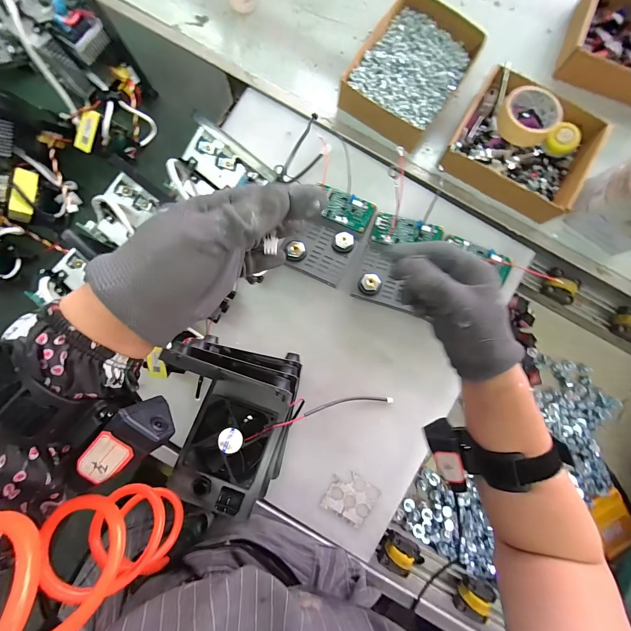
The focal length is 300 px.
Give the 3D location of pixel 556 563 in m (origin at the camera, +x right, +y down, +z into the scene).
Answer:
(0.205, 0.210, 0.253)

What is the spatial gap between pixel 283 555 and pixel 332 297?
359 millimetres

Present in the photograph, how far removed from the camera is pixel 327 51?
562 millimetres

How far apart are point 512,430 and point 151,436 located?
28.1 cm

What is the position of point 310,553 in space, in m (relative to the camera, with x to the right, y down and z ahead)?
(-0.007, 0.309, 0.388)

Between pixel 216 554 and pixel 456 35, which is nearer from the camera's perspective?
pixel 216 554

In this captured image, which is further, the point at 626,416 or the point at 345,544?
the point at 626,416

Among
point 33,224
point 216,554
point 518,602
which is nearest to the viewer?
point 518,602

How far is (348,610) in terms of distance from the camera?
0.813 ft

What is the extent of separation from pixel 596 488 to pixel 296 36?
1.029 meters

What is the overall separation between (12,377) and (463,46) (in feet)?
2.518

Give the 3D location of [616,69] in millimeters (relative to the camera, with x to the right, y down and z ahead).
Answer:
(542, -443, 538)

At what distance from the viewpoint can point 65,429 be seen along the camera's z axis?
0.179 m

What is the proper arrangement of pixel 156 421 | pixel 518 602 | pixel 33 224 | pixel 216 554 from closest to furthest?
1. pixel 156 421
2. pixel 518 602
3. pixel 216 554
4. pixel 33 224

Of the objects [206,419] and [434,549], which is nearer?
[206,419]

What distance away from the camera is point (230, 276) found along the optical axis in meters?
0.224

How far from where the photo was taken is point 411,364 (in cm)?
50.9

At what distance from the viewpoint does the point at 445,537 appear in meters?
0.540

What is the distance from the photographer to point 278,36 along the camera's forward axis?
21.91 inches

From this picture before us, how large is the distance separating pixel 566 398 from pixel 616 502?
0.218 metres

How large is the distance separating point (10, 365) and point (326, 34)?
71.1cm

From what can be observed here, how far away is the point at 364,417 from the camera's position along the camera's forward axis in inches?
19.90

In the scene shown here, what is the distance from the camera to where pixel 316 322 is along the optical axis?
0.513 meters
